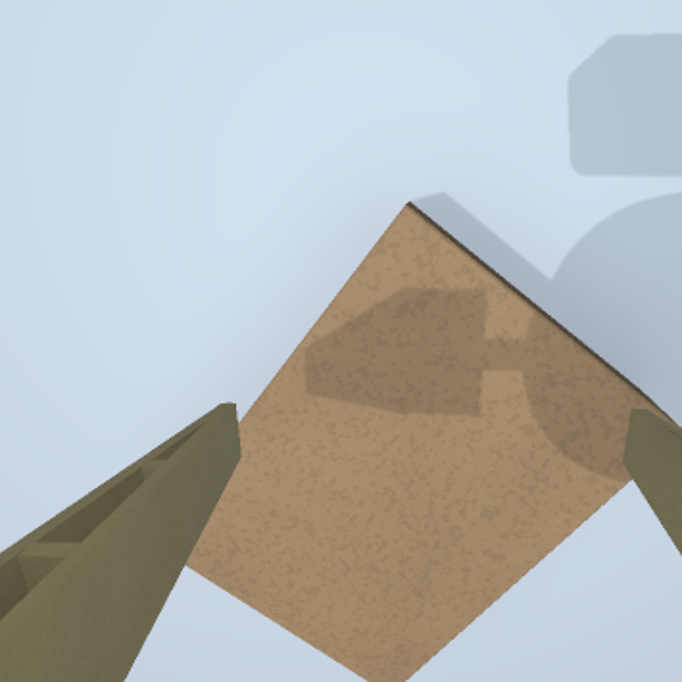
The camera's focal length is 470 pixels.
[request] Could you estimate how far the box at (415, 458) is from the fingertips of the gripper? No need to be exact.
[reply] ~4 cm.
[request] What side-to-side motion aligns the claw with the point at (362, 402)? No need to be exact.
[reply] Left: 2 cm.
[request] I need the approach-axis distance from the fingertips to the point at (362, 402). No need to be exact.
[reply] ~3 cm.
